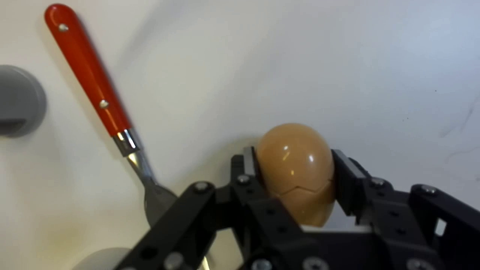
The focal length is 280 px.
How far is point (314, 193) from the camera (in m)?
0.141
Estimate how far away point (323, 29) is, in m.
0.175
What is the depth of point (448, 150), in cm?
18.1
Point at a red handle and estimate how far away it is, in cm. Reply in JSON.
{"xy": [62, 21], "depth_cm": 16.6}
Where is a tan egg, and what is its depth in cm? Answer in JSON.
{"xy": [294, 154], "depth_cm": 14.2}
